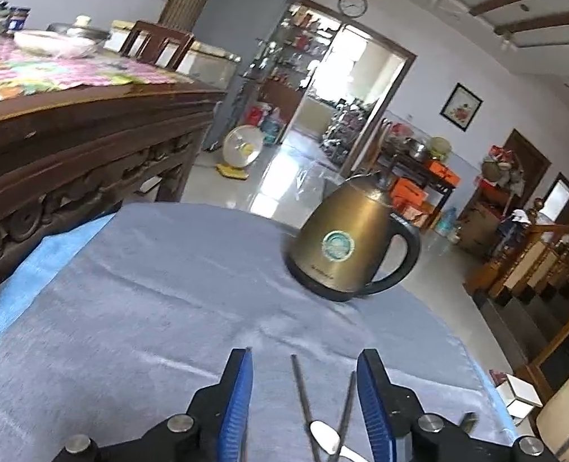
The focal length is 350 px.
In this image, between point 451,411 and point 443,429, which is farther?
point 451,411

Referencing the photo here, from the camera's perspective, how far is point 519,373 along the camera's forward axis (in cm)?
193.1

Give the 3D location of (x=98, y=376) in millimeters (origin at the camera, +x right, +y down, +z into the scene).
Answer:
(-188, 138, 284)

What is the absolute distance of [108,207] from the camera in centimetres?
56.3

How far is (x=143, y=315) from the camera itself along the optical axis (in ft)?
1.253

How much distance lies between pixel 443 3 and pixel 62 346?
4605mm

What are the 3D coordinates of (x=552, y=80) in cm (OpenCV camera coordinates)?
(359.4, -222.7, 332.8)

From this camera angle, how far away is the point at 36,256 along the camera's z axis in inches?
14.01

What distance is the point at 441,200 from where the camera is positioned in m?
4.040

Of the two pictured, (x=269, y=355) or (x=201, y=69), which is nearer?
(x=269, y=355)

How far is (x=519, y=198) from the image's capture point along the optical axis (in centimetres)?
456.5

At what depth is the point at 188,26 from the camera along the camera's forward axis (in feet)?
8.024

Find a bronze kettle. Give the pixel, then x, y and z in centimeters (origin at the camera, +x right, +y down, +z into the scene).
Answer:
(348, 244), at (10.7, 2.1, 57.0)

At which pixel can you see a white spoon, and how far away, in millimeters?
(328, 439), 332 millimeters

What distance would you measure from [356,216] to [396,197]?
400.9cm

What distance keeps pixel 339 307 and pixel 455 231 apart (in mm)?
4662

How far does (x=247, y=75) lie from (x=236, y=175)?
926 millimetres

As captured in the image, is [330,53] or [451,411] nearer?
[451,411]

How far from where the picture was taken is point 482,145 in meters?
4.364
